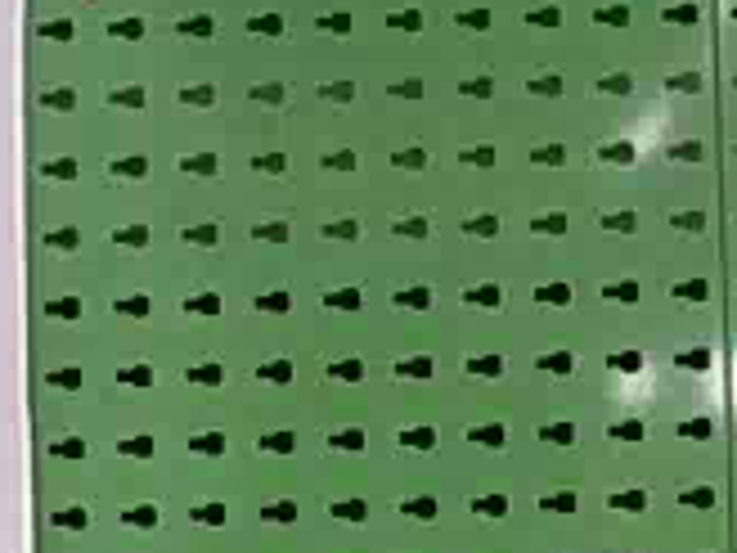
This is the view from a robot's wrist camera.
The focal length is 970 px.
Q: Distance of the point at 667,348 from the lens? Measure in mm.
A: 629 millimetres.
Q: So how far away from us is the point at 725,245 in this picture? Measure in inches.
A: 25.1 inches.
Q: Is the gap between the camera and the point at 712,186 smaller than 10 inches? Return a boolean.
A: False
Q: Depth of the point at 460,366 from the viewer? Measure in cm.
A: 63.3 centimetres.
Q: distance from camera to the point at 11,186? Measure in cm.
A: 65.7 centimetres.
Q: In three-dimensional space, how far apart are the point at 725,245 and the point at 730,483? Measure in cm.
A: 15.8 centimetres.
